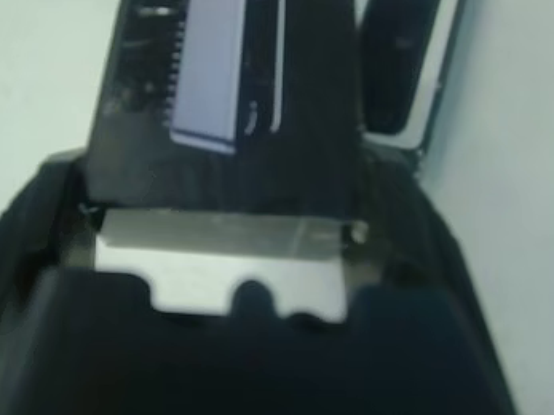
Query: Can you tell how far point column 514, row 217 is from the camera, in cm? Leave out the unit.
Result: 18.3
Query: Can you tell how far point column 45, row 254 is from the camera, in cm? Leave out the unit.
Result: 7.2
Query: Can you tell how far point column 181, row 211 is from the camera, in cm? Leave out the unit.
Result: 8.7
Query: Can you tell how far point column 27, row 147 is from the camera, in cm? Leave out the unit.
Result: 24.0
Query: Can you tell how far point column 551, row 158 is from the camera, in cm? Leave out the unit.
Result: 19.0
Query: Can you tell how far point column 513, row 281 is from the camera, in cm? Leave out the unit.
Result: 17.5
